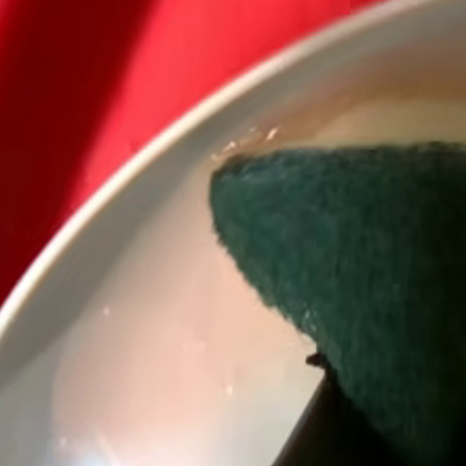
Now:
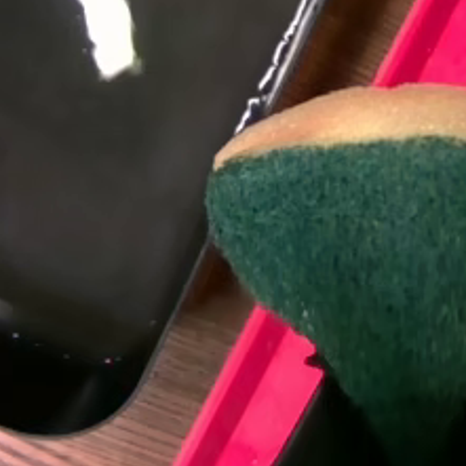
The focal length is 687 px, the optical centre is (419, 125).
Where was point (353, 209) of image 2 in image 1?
moved
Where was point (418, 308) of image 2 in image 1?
moved
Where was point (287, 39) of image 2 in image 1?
out of view
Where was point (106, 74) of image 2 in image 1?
out of view
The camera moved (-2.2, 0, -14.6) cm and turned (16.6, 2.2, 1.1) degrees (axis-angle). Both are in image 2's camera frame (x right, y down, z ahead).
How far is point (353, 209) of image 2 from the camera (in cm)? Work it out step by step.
Same point in image 1: it moved, so can't triangulate
Depth ≈ 7.0 cm
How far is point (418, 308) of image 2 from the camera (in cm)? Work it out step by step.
Same point in image 1: it moved, so can't triangulate
Depth ≈ 7.3 cm
